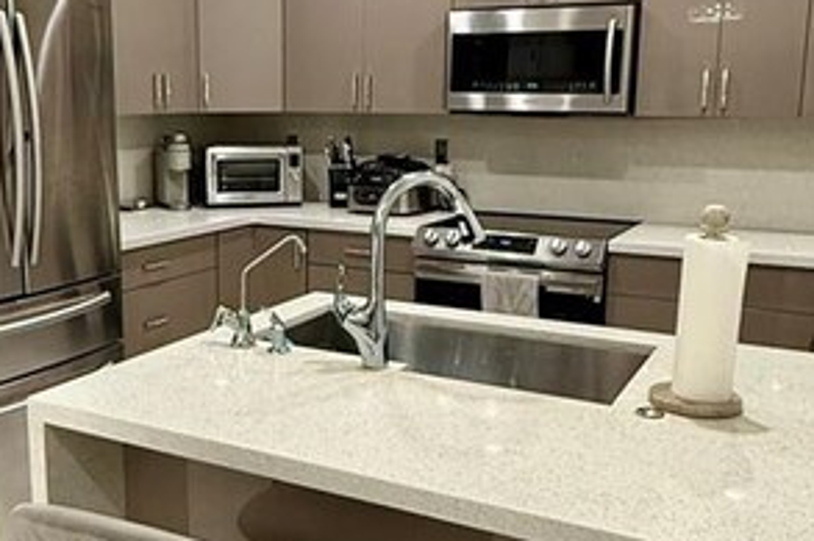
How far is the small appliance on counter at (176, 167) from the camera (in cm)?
428.5
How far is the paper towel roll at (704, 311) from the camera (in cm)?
149.6
